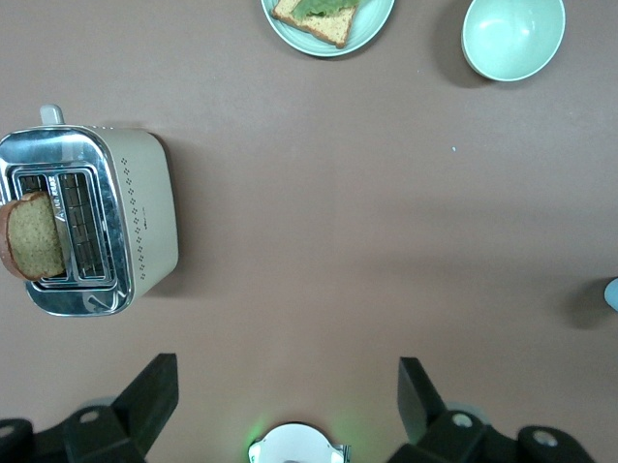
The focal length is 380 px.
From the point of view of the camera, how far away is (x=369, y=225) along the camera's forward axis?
25.01 inches

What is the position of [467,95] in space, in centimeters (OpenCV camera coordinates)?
(24.6, -21.2, 58.0)

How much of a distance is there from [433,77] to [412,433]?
56.7 cm

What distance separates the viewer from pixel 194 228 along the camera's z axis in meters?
0.66

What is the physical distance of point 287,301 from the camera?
0.68 meters

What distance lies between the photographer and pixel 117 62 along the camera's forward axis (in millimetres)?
600

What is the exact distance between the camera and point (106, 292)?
0.50 m

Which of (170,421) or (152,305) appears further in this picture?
(170,421)

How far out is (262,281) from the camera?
0.67m

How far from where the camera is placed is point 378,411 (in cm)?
71.5

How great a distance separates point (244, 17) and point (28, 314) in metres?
0.67

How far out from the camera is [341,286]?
26.08 inches

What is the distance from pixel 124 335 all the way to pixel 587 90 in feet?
2.92

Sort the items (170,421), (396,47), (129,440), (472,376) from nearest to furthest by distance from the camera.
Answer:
1. (129,440)
2. (396,47)
3. (472,376)
4. (170,421)

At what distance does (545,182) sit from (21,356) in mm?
1011

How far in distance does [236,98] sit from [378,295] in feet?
1.34

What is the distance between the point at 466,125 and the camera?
1.937ft

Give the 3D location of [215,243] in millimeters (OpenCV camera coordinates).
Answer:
(-163, 21, 659)

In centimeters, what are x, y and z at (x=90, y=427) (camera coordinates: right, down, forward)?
(-6.0, 5.4, 10.3)

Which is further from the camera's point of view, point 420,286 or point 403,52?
point 420,286

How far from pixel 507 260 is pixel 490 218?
8.0 cm

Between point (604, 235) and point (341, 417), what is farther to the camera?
point (341, 417)

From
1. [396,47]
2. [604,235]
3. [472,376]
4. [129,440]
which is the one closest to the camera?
[129,440]
